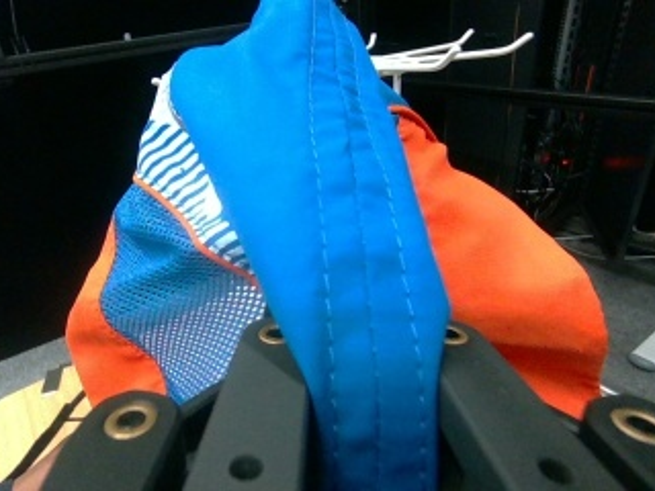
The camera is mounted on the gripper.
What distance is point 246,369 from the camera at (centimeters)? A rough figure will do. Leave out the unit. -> 7
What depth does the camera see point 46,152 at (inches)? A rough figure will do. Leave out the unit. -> 52
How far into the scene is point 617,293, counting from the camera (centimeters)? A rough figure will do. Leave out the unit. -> 172
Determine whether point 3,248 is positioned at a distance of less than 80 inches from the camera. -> yes
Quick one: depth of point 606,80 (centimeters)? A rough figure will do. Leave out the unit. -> 190
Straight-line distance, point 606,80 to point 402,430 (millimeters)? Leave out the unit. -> 2257
